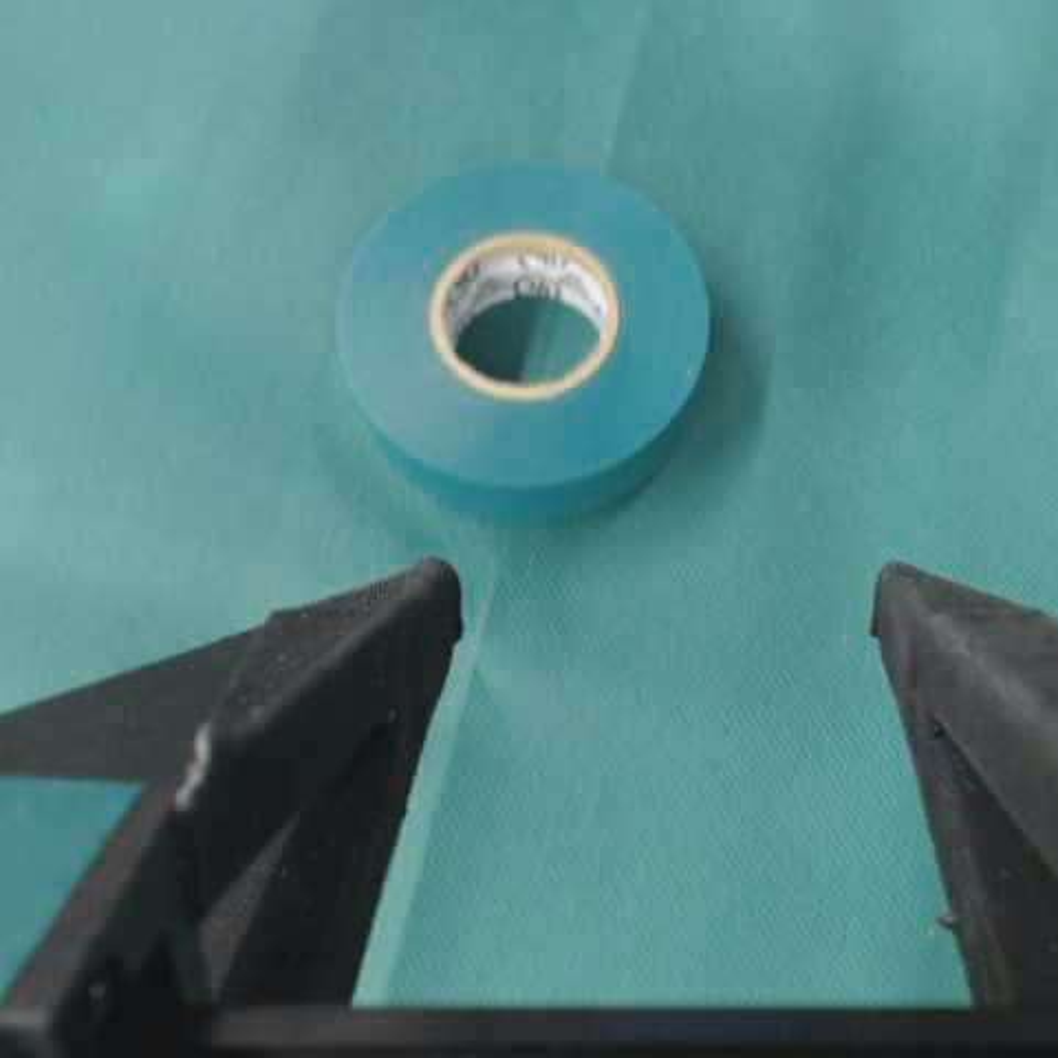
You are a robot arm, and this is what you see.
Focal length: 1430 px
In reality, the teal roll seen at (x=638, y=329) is 7.1 cm wide.
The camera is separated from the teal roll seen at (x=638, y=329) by 27.9 cm.
